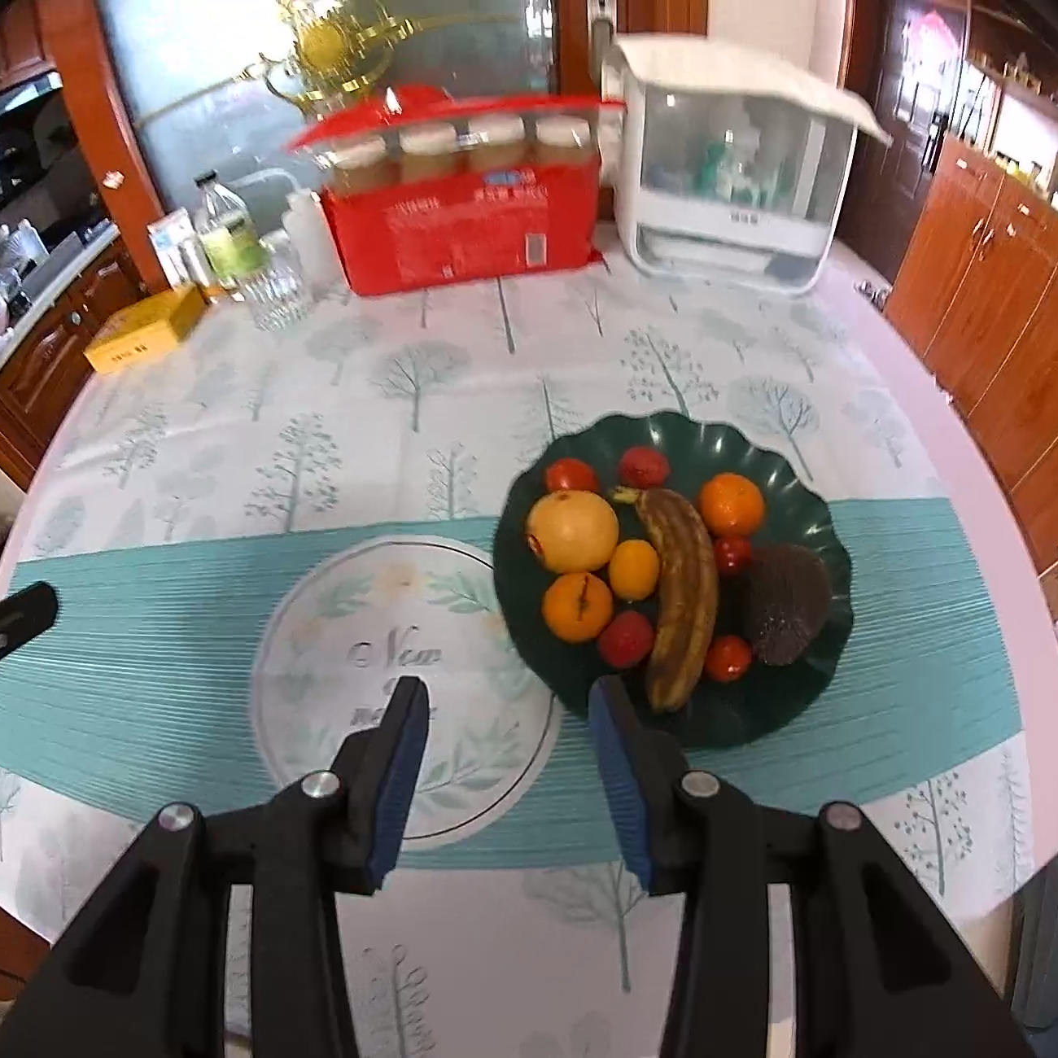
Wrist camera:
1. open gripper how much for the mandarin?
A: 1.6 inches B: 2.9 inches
A
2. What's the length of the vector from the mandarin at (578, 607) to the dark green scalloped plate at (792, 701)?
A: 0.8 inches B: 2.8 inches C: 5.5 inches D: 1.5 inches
C
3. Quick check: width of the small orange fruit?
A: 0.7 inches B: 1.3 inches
B
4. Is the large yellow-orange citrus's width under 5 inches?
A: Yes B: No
A
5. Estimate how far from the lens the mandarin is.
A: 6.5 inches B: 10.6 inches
B
